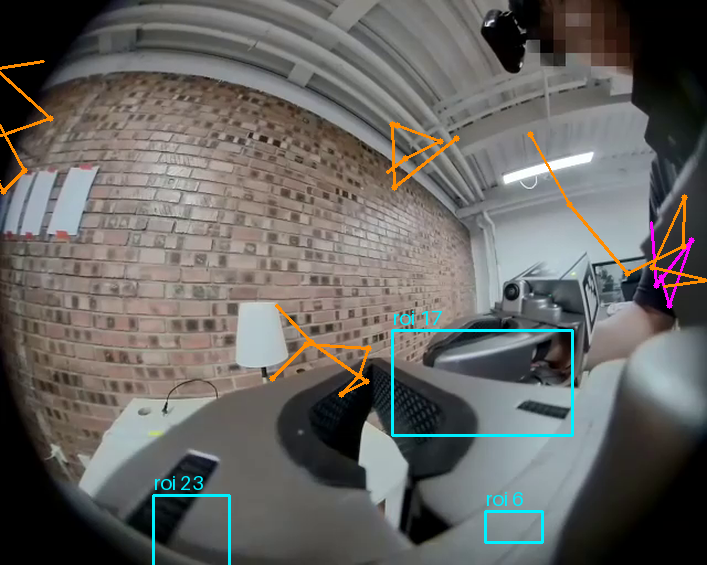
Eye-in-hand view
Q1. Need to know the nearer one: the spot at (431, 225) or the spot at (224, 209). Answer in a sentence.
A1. The spot at (224, 209) is nearer the lens.

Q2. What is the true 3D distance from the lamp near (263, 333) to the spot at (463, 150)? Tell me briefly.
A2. Best guess: 2247 mm.

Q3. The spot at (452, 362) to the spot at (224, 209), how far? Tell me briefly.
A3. Approximately 833 mm.

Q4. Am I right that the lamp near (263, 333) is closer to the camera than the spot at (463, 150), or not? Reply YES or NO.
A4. YES

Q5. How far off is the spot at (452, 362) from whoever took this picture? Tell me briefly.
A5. Somewhere near 94 mm.

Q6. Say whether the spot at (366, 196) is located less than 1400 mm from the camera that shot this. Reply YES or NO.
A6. YES

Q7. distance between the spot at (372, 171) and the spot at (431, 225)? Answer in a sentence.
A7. My estimate is 910 mm.

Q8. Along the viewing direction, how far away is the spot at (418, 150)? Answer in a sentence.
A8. It's about 1314 mm away.

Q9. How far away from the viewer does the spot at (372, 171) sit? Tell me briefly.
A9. 1154 mm from the camera.

